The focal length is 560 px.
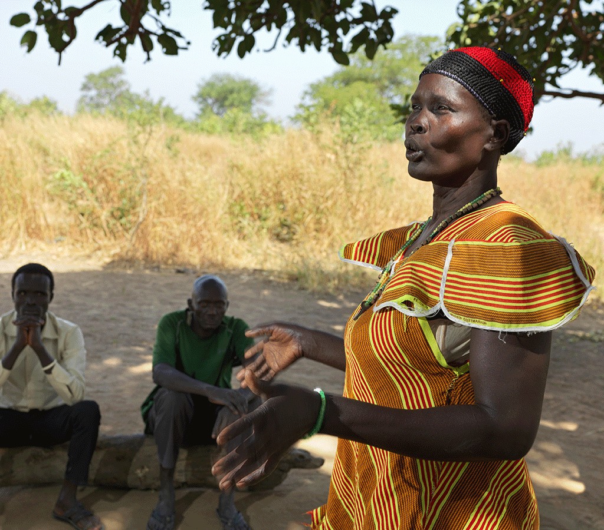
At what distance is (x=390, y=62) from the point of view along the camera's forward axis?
30.9 m

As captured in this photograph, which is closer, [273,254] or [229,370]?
[229,370]

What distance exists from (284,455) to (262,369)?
547mm

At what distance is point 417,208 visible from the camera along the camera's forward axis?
11.0m

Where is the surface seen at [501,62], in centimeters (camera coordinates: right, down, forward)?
(39, -40, 111)

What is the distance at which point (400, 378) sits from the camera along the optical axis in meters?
1.11

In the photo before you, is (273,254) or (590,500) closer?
(590,500)

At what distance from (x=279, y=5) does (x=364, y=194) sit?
7.29m

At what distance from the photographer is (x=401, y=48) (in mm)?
31438

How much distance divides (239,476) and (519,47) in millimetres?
3484

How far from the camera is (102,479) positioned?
3.00m

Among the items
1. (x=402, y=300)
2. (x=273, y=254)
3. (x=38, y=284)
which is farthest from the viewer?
(x=273, y=254)

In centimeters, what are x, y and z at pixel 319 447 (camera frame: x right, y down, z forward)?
(12, 121, 371)

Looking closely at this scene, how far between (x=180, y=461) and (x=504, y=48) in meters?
3.51

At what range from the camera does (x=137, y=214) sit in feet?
32.0

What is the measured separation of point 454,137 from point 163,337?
7.99 ft

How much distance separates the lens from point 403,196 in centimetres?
1089

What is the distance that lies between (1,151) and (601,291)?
10.00 m

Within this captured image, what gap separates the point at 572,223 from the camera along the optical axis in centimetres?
1027

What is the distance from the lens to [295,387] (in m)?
0.89

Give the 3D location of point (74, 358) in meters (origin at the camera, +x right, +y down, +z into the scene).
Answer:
(-1.27, 0.52, 3.13)

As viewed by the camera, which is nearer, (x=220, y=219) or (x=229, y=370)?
(x=229, y=370)

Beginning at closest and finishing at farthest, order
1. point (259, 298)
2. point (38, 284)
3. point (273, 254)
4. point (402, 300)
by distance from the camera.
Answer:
point (402, 300), point (38, 284), point (259, 298), point (273, 254)
